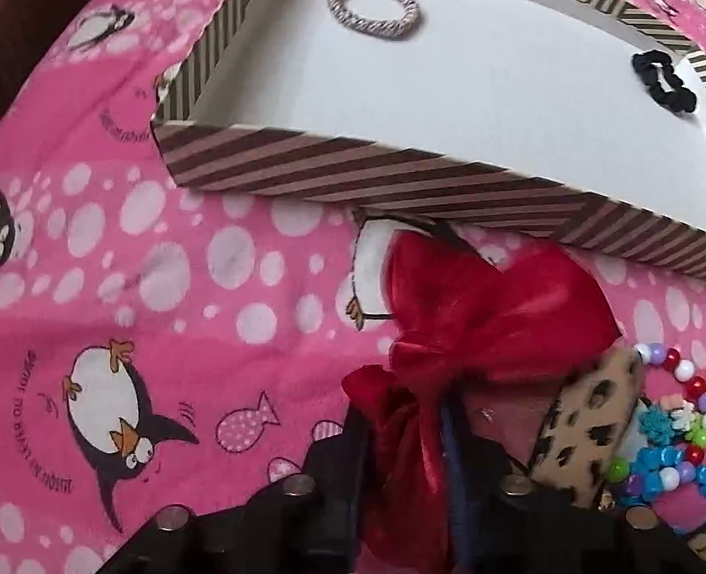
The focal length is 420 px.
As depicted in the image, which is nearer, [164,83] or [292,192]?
[292,192]

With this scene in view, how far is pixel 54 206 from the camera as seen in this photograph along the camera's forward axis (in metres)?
0.138

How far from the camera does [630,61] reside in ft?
0.752

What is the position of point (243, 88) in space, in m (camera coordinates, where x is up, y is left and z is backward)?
(0.088, 0.051, -0.167)

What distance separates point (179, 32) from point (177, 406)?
0.628ft

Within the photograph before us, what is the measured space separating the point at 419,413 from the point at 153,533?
0.073 m

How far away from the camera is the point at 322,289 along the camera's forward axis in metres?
0.140

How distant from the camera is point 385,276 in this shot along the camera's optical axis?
0.143 meters

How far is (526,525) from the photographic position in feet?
0.205

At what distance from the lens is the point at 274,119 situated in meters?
0.164

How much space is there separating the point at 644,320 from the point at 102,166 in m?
0.239

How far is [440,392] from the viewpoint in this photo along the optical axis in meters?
0.111

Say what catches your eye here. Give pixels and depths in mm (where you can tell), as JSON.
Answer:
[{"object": "striped tray", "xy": [476, 185], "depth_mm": 126}, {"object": "pink penguin blanket", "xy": [71, 287], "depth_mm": 127}, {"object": "silver hair tie", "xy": [371, 6]}, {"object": "red bow", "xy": [476, 328], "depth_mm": 116}, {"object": "black scrunchie", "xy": [665, 81]}]

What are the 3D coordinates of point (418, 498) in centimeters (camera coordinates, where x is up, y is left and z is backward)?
(-5.4, -1.6, -9.6)

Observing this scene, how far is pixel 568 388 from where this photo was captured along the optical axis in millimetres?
110

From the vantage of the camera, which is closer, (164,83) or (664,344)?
(664,344)

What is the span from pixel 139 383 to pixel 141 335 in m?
0.016

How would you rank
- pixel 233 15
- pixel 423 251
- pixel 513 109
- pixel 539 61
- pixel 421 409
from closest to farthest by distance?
pixel 421 409 → pixel 423 251 → pixel 233 15 → pixel 513 109 → pixel 539 61
